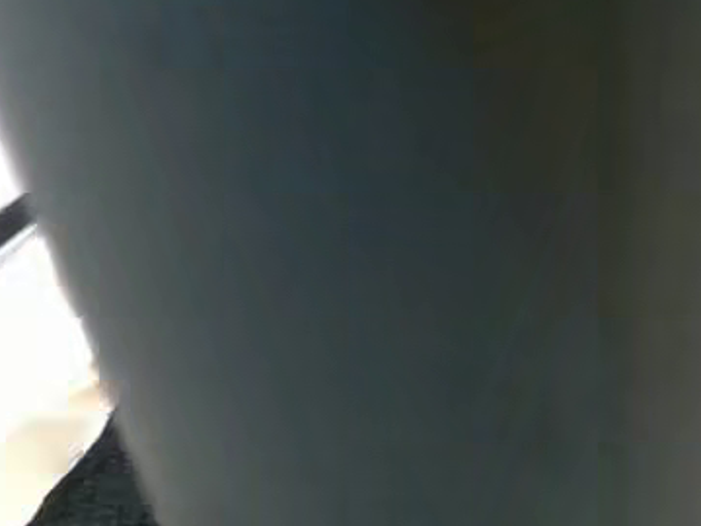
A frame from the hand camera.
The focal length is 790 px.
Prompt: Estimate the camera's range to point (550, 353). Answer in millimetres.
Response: 52

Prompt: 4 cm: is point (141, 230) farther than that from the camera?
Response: Yes

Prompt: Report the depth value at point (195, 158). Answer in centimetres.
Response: 5.1

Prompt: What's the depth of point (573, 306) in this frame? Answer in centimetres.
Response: 5.1

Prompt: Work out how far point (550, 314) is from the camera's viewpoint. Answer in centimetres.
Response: 5.1

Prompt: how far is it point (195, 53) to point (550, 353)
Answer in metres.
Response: 0.030

